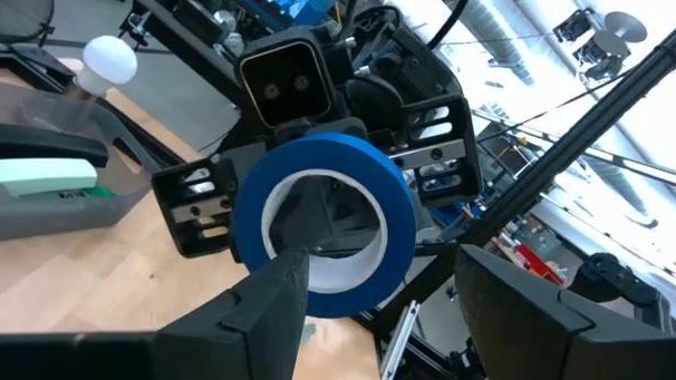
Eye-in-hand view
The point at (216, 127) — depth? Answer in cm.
~337.3 cm.

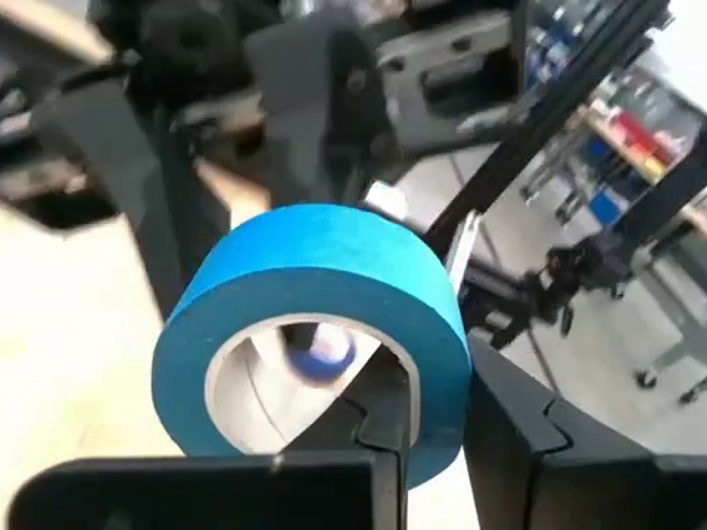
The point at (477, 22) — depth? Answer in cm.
~14.1 cm.

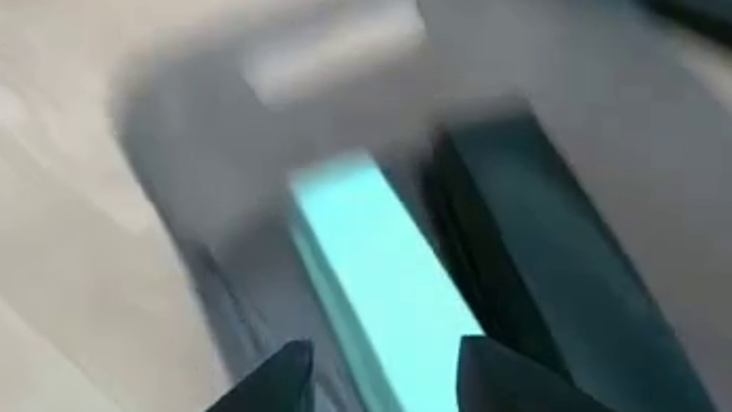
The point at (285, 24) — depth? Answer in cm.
~19.5 cm.

